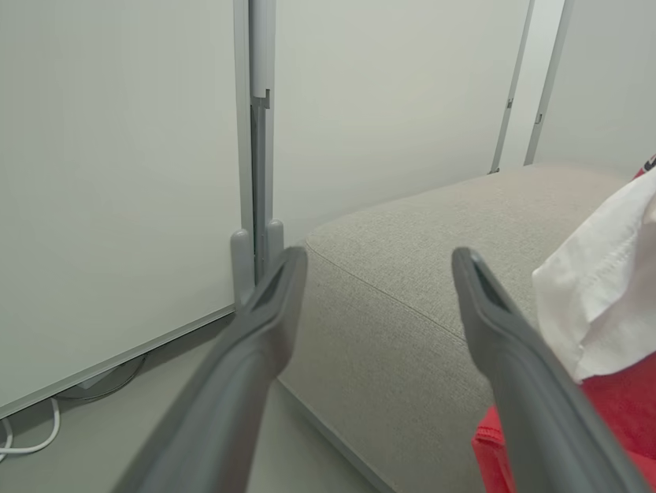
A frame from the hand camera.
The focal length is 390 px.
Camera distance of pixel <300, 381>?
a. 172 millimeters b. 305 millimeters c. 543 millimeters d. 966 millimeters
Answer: c
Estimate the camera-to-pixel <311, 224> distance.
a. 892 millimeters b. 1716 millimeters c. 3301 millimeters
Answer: a
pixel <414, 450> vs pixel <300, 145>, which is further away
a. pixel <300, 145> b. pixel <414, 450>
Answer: a
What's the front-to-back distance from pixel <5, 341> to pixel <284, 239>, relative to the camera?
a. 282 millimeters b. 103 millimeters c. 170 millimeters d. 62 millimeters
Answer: a
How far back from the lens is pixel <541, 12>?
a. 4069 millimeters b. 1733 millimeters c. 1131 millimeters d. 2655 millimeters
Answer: c
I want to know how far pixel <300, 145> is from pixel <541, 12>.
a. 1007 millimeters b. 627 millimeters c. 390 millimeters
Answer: a
